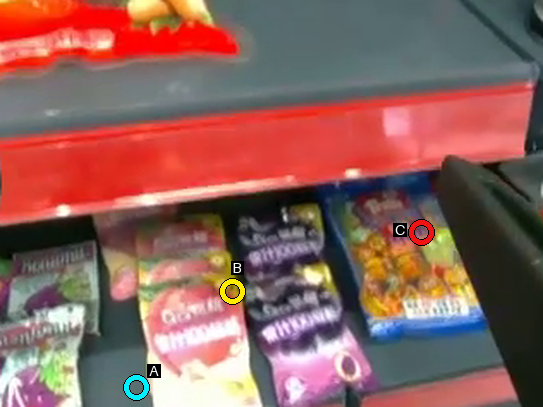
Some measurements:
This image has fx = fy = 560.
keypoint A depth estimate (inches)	23
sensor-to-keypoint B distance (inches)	25
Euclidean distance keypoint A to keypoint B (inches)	6
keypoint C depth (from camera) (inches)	30
